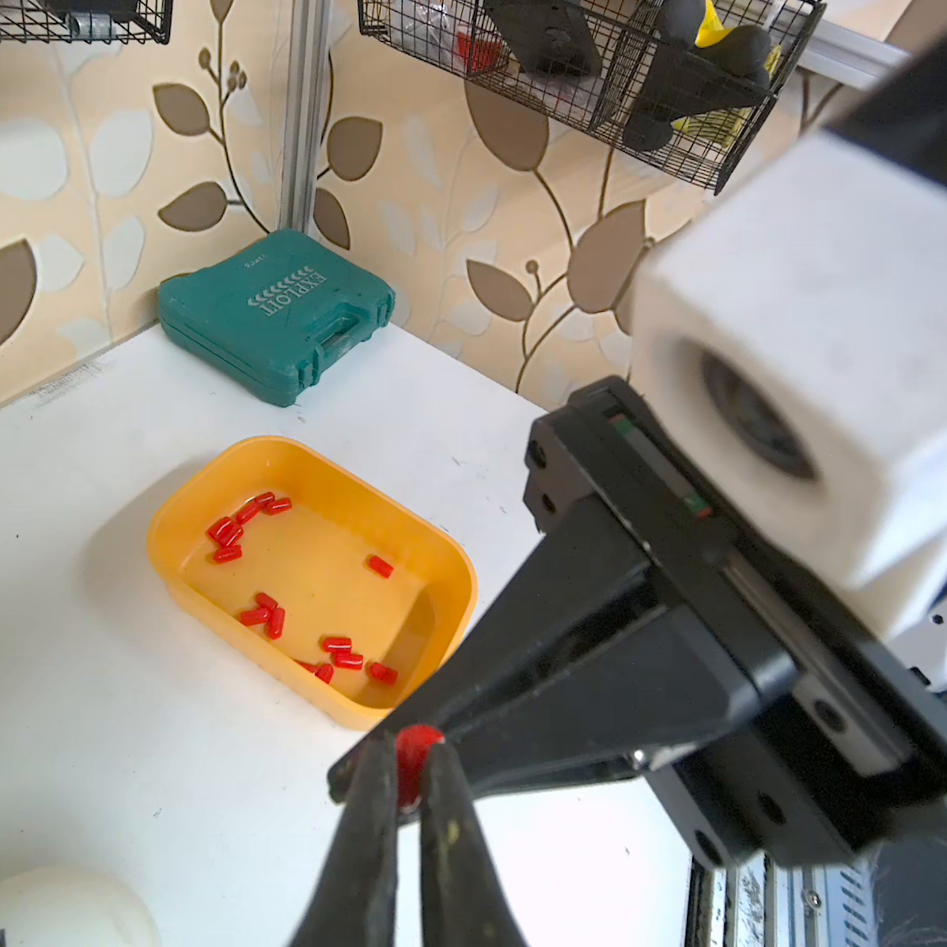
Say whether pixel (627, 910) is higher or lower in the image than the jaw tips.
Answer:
lower
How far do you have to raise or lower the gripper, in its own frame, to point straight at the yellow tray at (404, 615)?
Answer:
down 22.8 cm
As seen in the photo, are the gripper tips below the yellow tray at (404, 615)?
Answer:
yes
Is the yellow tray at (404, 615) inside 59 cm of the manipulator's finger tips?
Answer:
yes
